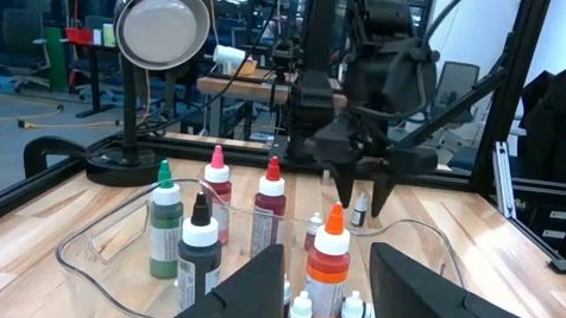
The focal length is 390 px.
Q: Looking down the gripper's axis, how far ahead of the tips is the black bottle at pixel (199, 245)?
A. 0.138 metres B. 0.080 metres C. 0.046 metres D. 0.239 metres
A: A.
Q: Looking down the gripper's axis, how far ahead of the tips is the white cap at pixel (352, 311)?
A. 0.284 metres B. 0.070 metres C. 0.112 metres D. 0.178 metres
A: D.
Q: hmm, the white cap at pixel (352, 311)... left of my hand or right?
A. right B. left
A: A.
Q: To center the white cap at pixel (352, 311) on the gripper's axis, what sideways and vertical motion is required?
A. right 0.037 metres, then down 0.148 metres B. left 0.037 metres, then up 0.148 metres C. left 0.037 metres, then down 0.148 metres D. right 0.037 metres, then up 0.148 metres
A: A.
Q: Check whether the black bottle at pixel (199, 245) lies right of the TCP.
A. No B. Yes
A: A.
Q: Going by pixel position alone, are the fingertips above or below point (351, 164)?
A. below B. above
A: A.
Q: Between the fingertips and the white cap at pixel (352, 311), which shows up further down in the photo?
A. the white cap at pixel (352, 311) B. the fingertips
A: A.
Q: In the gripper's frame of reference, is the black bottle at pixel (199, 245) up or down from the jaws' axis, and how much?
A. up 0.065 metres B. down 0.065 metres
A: B.
